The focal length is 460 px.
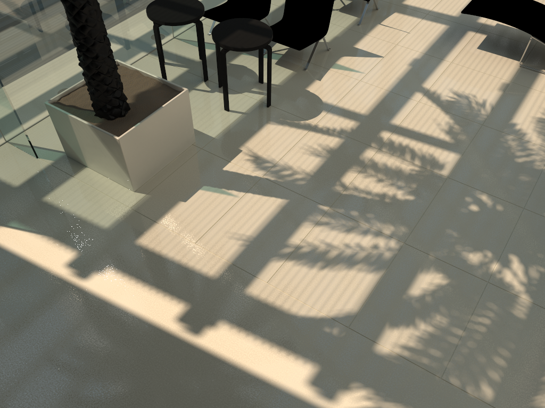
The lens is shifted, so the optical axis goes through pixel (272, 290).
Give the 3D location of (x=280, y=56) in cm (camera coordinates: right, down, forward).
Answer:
(11, -321, 636)

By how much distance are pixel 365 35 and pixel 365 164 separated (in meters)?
2.88

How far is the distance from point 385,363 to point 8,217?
3.81 meters

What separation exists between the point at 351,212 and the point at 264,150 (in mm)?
1302

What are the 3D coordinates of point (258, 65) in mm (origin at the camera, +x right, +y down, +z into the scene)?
(-189, -3023, 6220)

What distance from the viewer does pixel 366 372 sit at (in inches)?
144

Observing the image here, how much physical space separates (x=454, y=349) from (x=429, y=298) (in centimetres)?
52

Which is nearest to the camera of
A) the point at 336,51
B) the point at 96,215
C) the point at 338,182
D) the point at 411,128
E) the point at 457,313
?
the point at 457,313

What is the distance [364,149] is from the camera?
5.25m

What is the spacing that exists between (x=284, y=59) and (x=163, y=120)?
8.40 ft

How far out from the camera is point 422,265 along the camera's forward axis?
4285 mm

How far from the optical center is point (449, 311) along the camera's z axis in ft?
13.1

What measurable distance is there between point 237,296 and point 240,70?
3614 mm

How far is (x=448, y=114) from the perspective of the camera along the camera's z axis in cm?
566

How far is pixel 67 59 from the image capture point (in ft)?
17.5

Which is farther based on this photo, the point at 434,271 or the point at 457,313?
the point at 434,271

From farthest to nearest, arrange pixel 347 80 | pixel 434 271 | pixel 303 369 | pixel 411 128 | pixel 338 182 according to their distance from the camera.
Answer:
1. pixel 347 80
2. pixel 411 128
3. pixel 338 182
4. pixel 434 271
5. pixel 303 369

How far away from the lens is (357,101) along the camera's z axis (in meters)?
5.78

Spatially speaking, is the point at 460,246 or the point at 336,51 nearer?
the point at 460,246

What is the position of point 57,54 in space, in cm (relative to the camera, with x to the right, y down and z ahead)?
(-242, -265, 521)

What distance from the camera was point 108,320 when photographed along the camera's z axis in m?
3.88

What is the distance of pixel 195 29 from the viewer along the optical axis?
6.26 m

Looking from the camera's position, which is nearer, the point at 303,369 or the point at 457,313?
the point at 303,369
